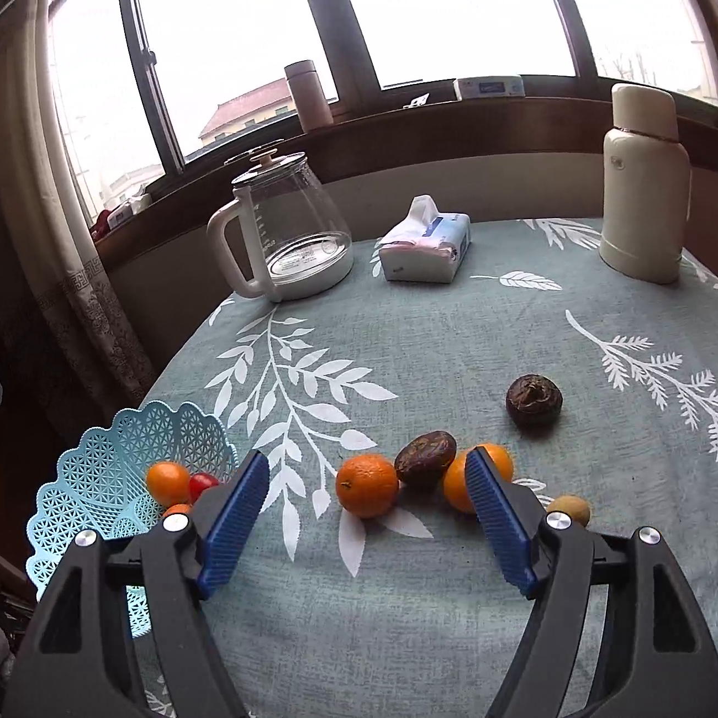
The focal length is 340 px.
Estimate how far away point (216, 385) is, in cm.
34.4
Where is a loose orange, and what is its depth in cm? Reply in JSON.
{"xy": [368, 485], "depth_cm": 19.2}
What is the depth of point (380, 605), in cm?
15.7
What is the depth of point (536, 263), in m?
0.387
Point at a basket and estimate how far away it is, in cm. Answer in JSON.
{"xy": [94, 475], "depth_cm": 23.2}
